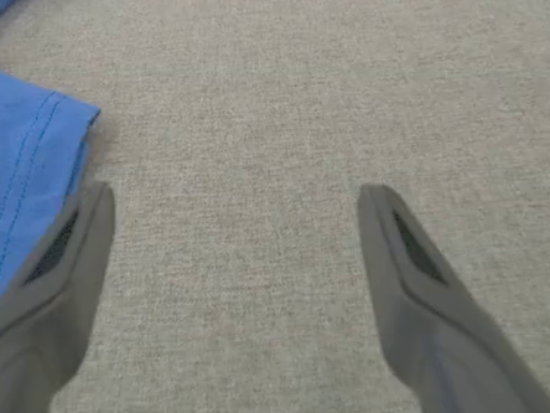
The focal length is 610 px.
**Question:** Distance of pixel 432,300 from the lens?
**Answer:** 3.3 inches.

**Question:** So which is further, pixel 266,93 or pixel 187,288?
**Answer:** Pixel 266,93.

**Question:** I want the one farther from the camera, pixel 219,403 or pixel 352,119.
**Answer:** Pixel 352,119.

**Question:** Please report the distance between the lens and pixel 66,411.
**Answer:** 6.4 inches.

